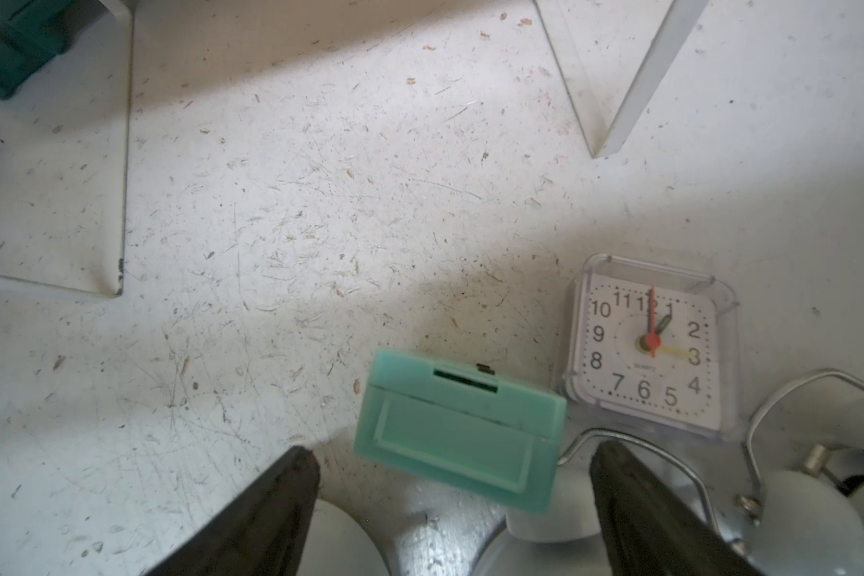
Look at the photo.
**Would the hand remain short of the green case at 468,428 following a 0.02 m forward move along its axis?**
no

